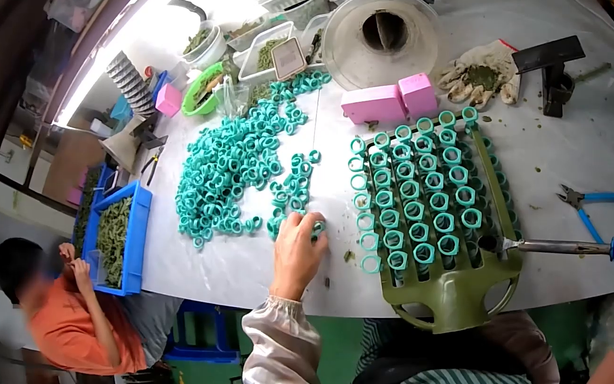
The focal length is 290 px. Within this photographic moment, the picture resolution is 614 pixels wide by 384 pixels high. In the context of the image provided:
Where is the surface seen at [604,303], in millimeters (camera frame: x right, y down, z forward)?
(919, 356, 493)

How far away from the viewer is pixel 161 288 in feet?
2.399

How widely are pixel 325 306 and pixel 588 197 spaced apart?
48.2 centimetres

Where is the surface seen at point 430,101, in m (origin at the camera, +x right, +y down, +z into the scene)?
(0.214, -0.165, 0.465)

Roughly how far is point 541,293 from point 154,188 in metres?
1.096

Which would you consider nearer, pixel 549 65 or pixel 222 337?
pixel 549 65

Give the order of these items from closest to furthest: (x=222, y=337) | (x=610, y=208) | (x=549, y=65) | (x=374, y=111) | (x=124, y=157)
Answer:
(x=610, y=208), (x=549, y=65), (x=374, y=111), (x=124, y=157), (x=222, y=337)

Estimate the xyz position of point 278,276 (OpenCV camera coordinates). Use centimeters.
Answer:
(-4.5, 12.3, 41.7)

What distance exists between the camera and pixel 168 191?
2.815 ft

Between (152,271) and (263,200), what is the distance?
0.474 metres

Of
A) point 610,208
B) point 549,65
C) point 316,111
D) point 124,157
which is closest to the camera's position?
point 610,208

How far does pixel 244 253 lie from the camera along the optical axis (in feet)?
1.985

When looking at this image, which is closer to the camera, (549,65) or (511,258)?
(511,258)

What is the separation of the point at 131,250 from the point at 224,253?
408mm

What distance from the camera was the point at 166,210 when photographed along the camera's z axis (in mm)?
831

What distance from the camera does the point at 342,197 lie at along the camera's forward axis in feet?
1.731

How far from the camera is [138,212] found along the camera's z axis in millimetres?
839

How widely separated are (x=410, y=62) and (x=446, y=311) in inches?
18.17

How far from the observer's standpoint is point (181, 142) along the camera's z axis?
936mm

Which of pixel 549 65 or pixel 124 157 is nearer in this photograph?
pixel 549 65

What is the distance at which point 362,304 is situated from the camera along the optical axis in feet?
1.459

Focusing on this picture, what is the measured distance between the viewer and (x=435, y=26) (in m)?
0.403

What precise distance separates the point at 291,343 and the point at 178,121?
3.077 ft
